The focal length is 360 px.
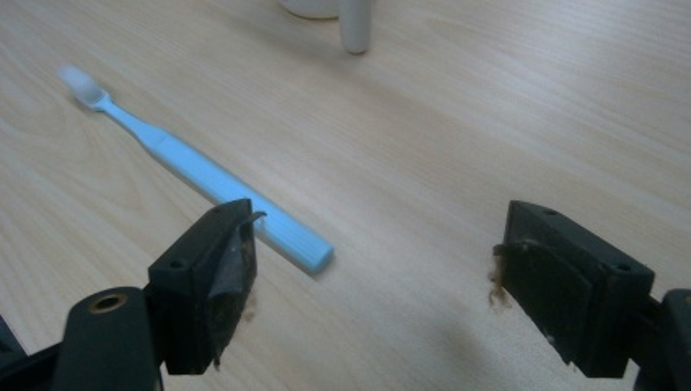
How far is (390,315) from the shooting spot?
0.129 metres

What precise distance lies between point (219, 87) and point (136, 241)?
0.093 metres

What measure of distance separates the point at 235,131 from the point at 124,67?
0.096 m

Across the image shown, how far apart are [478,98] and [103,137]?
19.5 cm

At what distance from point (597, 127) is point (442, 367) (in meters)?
0.127

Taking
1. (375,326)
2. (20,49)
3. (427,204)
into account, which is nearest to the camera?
(375,326)

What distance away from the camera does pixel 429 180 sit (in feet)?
0.508

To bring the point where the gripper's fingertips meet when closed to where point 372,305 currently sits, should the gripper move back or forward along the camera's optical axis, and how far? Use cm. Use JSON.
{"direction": "forward", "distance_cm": 1.9}

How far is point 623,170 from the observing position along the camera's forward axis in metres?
0.148

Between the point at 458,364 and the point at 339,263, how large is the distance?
5.5 centimetres

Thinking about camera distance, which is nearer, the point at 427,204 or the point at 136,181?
the point at 427,204

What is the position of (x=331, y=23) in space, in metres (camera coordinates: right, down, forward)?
(-0.008, -0.104, 0.214)

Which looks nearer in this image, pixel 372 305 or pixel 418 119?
pixel 372 305

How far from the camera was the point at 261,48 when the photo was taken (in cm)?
20.9

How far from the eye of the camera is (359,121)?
174mm

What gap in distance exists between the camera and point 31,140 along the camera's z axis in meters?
0.190

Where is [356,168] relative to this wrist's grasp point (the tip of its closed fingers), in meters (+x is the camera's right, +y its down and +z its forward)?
(-0.004, -0.019, 0.049)

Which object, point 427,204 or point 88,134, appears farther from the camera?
point 88,134

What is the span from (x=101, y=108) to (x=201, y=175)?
0.082m

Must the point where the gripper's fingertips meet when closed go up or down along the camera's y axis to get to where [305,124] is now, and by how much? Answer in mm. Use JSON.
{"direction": "up", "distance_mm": 42}

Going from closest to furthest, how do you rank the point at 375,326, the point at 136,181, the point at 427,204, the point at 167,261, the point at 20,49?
the point at 167,261 → the point at 375,326 → the point at 427,204 → the point at 136,181 → the point at 20,49

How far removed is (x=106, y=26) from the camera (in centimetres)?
23.5

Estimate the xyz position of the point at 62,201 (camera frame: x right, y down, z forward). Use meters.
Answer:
(-0.135, 0.003, 0.168)

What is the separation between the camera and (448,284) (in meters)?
0.132

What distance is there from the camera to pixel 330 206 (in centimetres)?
15.3

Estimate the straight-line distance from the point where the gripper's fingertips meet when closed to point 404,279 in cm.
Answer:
3.7

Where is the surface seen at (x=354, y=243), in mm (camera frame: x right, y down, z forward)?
(4, 20, 144)
